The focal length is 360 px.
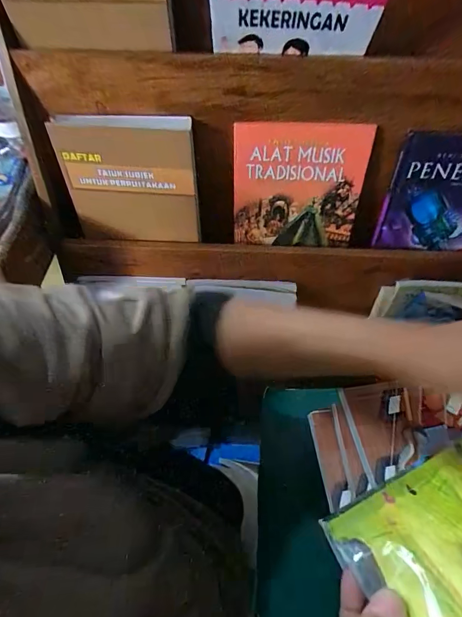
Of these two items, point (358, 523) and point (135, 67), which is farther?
point (135, 67)

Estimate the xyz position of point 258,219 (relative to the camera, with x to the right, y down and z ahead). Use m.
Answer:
(0.049, -0.157, 0.638)

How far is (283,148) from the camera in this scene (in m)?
0.555

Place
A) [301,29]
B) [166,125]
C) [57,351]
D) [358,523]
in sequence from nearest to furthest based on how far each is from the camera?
[358,523]
[57,351]
[301,29]
[166,125]

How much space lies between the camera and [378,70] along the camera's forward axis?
0.481 meters

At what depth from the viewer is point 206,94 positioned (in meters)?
0.517

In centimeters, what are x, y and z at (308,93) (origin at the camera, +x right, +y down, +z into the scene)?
(11.0, -30.6, 51.3)

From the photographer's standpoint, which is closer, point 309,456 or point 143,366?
point 143,366

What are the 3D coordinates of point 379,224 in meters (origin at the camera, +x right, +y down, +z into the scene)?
(0.264, -0.148, 0.636)

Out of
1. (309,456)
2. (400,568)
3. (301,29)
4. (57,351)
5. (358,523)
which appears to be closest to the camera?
(400,568)

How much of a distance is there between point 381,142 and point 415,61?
0.340 feet

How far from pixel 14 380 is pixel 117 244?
1.591 feet

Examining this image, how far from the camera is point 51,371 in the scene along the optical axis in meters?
0.214

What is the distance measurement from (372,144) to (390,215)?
0.132 metres

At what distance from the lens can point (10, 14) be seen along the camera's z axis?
1.601 feet

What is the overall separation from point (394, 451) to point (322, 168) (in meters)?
0.467

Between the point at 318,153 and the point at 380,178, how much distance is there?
11.2cm

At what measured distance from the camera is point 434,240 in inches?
25.37

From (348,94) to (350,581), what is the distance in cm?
55.8

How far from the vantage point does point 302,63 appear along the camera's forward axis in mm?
487

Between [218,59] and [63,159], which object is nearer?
[218,59]

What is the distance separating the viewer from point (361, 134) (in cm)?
53.3

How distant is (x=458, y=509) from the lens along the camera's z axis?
186 mm
